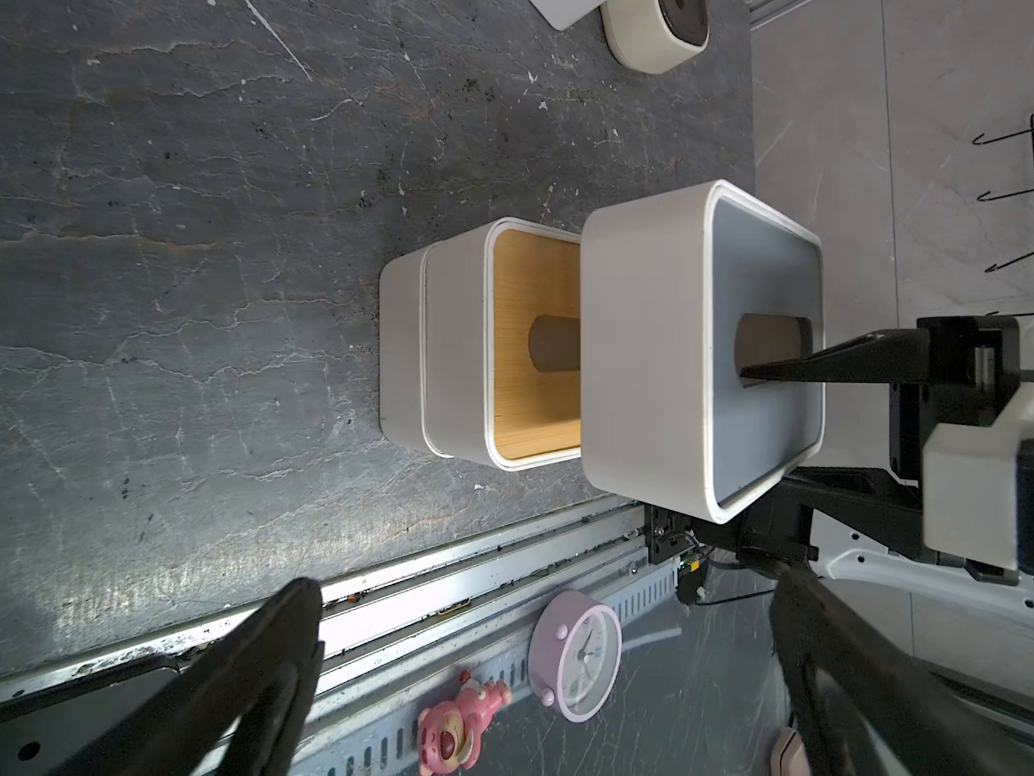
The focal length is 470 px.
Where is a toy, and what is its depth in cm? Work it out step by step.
Location: (451, 725)
Endpoints: (429, 708), (480, 739)
Size in the image = √((480 − 429)² + (739 − 708)²) = 60 px
True size ≈ 3.8 cm
Depth = focal length × true size ÷ size in the image = 470 × 3.8 ÷ 60 = 29.8 cm
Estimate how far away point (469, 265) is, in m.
0.237
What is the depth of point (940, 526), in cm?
13.6
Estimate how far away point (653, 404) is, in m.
0.174
